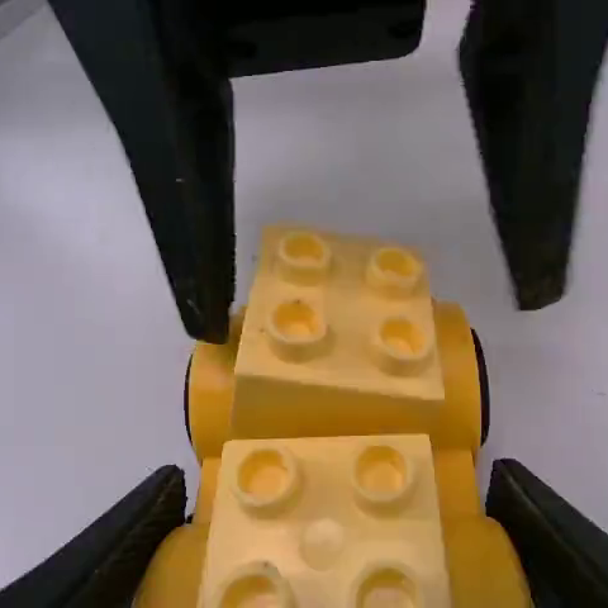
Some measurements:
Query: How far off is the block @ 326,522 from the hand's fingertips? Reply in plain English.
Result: About 1.1 in from the block @ 326,522.
